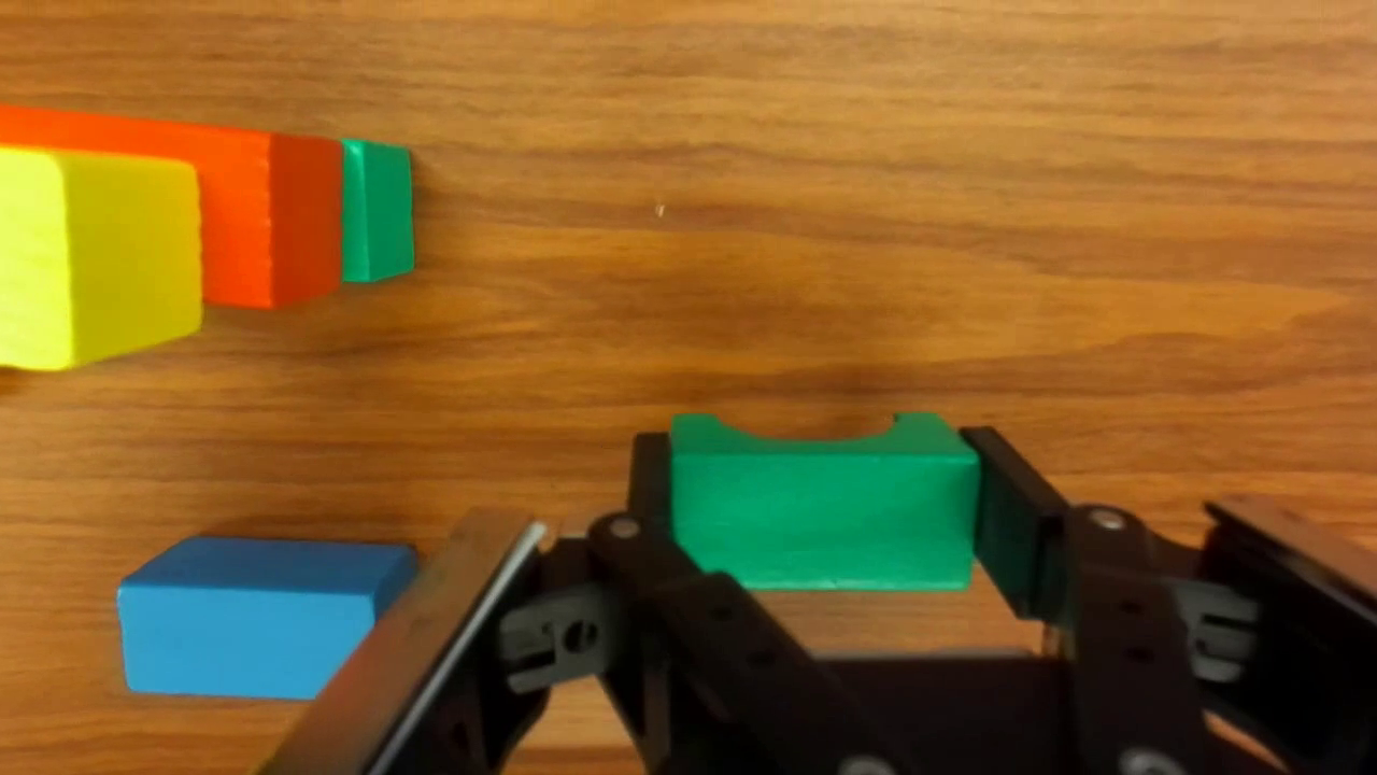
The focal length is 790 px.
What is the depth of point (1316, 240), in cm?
20.1
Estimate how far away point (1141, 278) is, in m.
0.203
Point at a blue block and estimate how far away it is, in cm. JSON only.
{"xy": [249, 640], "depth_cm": 18.6}
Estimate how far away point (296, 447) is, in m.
0.215
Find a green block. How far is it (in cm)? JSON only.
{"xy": [823, 521], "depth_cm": 15.6}
